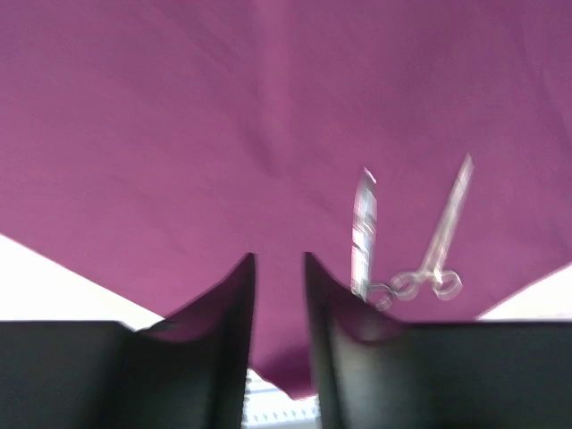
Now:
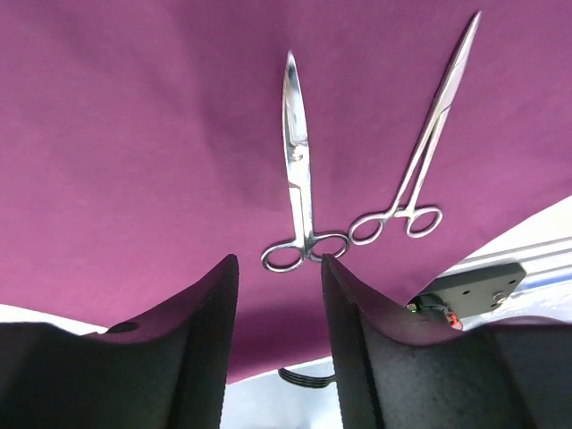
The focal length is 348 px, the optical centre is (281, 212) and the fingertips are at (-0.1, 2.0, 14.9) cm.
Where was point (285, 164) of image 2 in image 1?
[354, 231]
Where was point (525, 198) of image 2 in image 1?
[522, 272]
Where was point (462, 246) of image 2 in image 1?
[478, 306]
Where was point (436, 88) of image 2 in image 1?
[448, 194]
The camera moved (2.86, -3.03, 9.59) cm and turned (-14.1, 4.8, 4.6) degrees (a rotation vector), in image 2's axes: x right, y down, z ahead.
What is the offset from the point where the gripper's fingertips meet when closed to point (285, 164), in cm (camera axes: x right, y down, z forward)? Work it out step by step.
Same point in image 1: (354, 231)
Lens distortion: small
Without the rotation = (354, 231) rotated by (14.1, -4.8, -4.6) degrees = (323, 140)
Parallax in x = 323 - 285 = 38 px
Pixels from centre = 323 - 281 = 42 px
Depth = (focal length * move right - pixels from centre * move ahead) / parallax = (348 * 2.86 - 42 * 9.59) / 38 = (995.28 - 402.78) / 38 = 592.5 / 38 = 15.6 cm
Right of the camera = (x - centre x) * depth / focal length = (285 - 281) * 15.6 / 348 = 0.2 cm
Down from the camera = (y - centre y) * depth / focal length = (164 - 212) * 15.6 / 348 = -2.2 cm
From the fingertips = (right, down, depth) - fingertips = (0.2, -2.2, 15.6) - (-0.1, 2.0, 14.9) = (0.3, -4.2, 0.7) cm
Would the fingertips close on that exact spot? no
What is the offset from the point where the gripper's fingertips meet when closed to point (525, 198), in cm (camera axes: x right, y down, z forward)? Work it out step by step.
Same point in image 1: (522, 272)
Lens distortion: small
Without the rotation = (522, 272) rotated by (14.1, -4.8, -4.6) degrees = (480, 168)
Parallax in x = 480 - 525 = -45 px
Pixels from centre = 480 - 281 = 199 px
Depth = (focal length * move right - pixels from centre * move ahead) / parallax = (348 * 2.86 - 199 * 9.59) / (-45) = (995.28 - 1908.41) / (-45) = -913.13 / (-45) = 20.3 cm
Right of the camera: about 14.5 cm
Down from the camera: about -0.8 cm
From the fingertips = (right, down, depth) - fingertips = (14.5, -0.8, 20.3) - (-0.1, 2.0, 14.9) = (14.6, -2.8, 5.4) cm
Would the fingertips close on that exact spot? no
